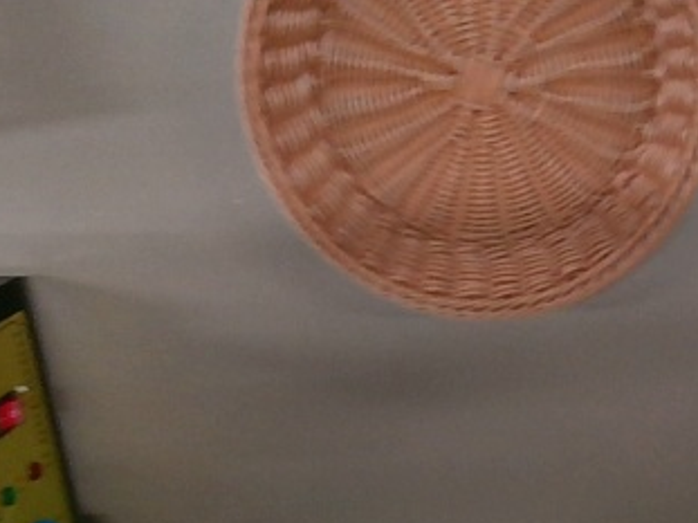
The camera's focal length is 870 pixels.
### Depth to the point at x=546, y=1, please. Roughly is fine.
22 inches

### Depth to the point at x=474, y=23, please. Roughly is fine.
22 inches

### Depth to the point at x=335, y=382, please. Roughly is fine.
26 inches

